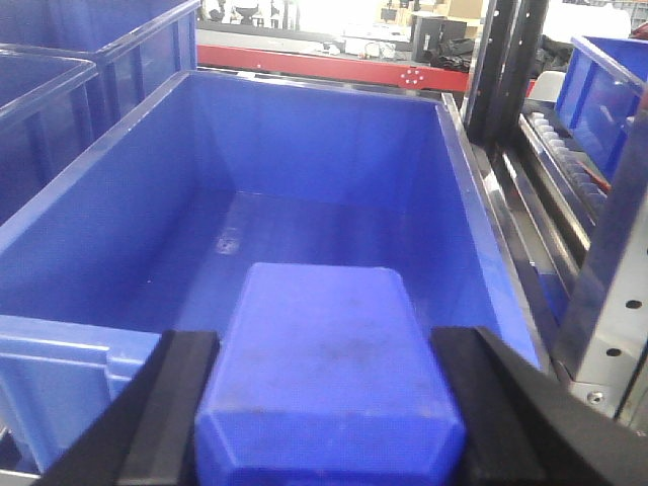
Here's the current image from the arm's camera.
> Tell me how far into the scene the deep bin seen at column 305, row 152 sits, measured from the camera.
Estimated at 700 mm.
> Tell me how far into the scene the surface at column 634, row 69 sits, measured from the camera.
Estimated at 997 mm.
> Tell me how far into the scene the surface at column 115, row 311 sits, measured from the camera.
Estimated at 500 mm.
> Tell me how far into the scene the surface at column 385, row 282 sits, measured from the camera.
Estimated at 110 mm.
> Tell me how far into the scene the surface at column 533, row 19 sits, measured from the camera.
Estimated at 920 mm.
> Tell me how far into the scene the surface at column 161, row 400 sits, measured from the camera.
Estimated at 84 mm.
